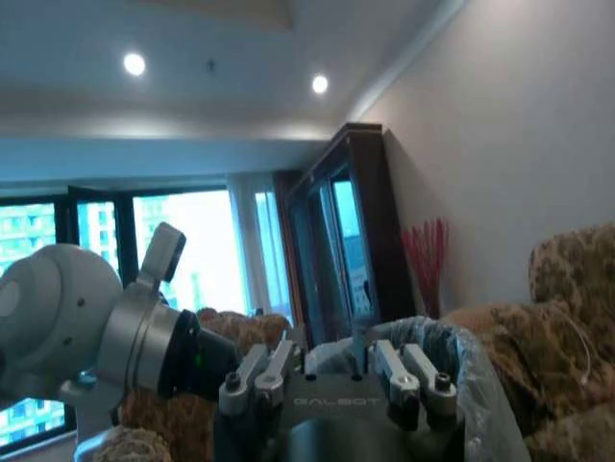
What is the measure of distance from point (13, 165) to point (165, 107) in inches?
47.29

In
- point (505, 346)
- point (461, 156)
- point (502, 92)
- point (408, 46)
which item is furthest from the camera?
point (408, 46)

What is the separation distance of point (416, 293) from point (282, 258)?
6.333 feet

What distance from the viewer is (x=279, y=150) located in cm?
349.0

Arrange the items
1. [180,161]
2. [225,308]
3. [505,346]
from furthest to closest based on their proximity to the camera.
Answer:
[225,308], [180,161], [505,346]

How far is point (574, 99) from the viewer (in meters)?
1.69

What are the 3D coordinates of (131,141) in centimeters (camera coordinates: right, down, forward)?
(-149.3, -57.5, 258.6)

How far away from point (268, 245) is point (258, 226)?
0.23 meters

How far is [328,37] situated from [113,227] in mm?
2721

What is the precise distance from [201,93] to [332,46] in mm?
1163

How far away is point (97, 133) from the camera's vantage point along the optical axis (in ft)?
7.94

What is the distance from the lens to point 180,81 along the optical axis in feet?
8.22

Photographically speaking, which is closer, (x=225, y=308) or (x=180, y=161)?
(x=180, y=161)

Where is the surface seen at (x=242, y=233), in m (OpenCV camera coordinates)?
(-0.869, -0.011, 3.999)

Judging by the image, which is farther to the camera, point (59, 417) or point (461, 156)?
point (59, 417)

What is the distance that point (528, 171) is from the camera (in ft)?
6.27

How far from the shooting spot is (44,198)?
3160mm

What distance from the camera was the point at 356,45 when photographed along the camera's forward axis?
8.707ft

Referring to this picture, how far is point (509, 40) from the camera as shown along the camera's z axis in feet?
6.42

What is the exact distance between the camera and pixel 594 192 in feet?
5.38

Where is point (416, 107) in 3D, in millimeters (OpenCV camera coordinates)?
(897, -807, 2645)

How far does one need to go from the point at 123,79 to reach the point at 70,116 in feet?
1.50

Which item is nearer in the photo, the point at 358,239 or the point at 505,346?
the point at 505,346
